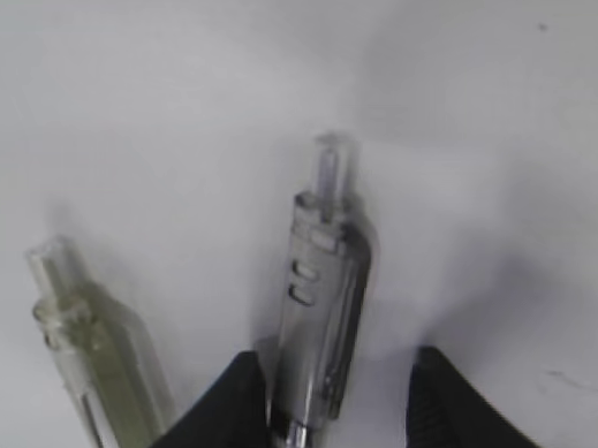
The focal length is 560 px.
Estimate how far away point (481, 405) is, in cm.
9.2
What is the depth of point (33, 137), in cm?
11.0
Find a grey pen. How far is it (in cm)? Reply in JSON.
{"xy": [319, 295], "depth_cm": 10.3}
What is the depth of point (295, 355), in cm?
10.9
